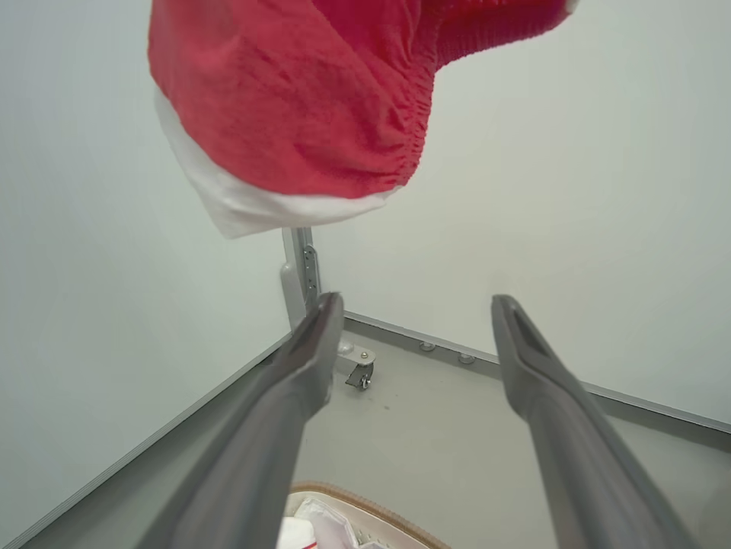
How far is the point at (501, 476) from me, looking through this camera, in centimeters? 60.9 centimeters
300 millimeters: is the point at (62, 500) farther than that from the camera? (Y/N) Y
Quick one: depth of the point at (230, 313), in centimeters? 71.5 centimeters
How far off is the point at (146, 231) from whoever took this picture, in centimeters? 55.4 centimeters
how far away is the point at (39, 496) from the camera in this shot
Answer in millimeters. 508 millimeters
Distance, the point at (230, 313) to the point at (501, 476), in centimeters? 55.9 centimeters
